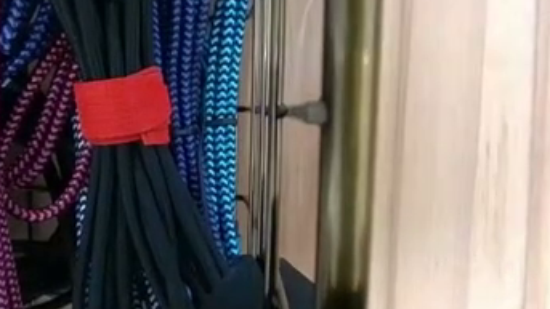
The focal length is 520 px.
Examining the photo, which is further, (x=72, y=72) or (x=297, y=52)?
(x=297, y=52)

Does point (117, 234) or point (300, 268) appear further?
point (300, 268)

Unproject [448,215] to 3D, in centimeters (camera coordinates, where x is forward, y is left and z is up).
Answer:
(17.1, -5.4, -1.9)

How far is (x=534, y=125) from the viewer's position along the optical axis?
0.167 m

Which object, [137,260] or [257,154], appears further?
[257,154]

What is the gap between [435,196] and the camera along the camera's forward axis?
171mm

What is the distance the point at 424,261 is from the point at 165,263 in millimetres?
89

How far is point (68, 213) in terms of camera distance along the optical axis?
138 millimetres

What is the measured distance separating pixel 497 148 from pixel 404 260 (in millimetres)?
44

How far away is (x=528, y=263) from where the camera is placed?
170 mm

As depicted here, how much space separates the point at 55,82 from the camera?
0.434 feet

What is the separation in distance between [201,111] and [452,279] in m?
0.097

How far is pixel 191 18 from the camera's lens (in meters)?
0.135

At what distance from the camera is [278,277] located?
0.308 feet

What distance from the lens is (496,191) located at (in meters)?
0.170

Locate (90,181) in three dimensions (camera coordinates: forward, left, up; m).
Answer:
(0.123, 0.045, -0.007)

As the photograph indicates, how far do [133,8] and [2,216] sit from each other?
6.3 centimetres

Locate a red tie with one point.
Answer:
(124, 104)
